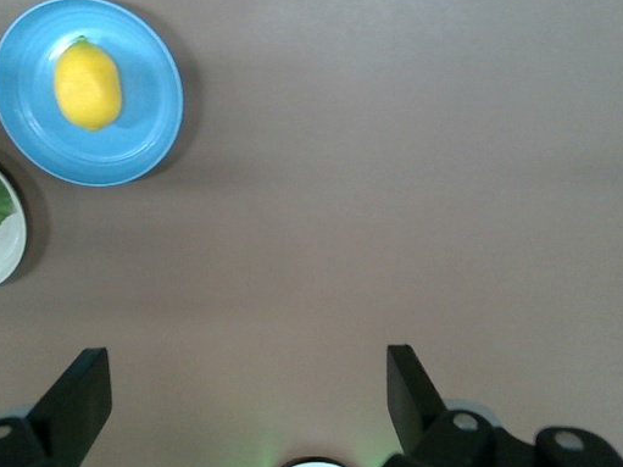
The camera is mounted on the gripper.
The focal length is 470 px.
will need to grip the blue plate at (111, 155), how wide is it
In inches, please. 7.8in
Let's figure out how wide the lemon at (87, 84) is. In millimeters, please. 75mm
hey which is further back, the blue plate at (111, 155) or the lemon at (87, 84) the blue plate
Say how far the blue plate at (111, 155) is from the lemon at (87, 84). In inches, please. 3.9in
